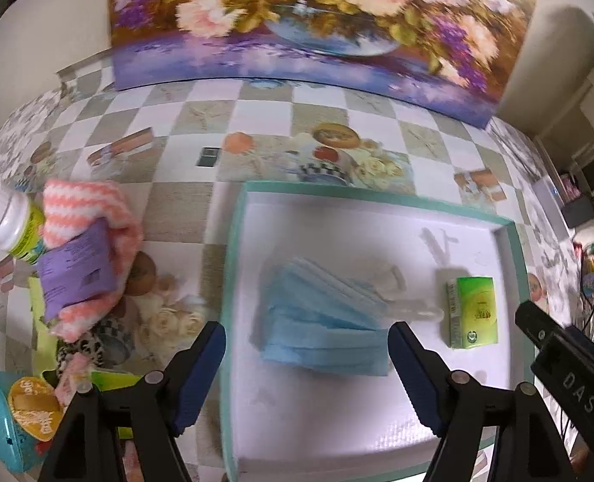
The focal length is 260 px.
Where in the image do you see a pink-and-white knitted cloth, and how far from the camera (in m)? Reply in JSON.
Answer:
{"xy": [90, 220], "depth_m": 0.157}

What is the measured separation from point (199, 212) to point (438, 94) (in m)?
0.350

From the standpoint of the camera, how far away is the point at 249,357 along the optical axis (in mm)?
171

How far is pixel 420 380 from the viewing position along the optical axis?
73 mm

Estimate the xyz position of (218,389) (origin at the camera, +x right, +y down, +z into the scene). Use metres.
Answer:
(-0.058, 0.107, 0.161)

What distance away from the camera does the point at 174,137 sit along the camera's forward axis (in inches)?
9.52

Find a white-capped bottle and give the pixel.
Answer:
[6,216]

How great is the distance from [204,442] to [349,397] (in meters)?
0.118

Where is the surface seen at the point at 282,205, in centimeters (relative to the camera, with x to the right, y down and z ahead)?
(-1.2, -3.0, 21.6)

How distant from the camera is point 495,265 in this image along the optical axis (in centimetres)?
22.5

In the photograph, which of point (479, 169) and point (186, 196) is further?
point (479, 169)

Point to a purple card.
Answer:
[78,267]

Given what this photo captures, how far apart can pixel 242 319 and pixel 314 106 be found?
24.5 centimetres

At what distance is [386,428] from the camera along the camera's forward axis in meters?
0.157

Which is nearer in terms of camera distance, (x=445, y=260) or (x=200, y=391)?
(x=200, y=391)

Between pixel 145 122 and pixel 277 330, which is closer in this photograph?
pixel 277 330

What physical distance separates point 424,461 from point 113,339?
0.278 meters

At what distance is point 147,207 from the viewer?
0.209 m

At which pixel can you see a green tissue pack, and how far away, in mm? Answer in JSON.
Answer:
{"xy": [476, 311], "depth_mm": 176}

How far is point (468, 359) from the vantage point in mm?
183

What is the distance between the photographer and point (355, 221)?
8.68 inches
